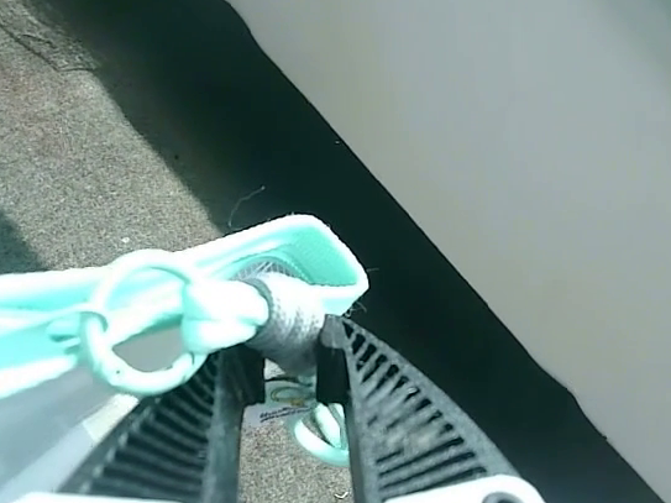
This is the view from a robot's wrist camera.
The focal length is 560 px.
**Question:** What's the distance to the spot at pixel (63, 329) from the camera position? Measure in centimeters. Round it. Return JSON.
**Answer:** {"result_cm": 10}

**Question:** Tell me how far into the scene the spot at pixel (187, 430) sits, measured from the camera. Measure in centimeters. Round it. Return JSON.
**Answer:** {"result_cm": 10}

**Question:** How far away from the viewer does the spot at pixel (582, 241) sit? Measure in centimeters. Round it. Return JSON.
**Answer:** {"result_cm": 37}

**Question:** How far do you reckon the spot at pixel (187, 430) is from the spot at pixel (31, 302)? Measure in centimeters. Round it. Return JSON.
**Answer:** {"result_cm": 3}

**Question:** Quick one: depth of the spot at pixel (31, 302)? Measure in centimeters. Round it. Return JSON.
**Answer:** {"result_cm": 10}

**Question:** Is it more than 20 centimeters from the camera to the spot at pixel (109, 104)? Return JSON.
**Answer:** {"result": true}

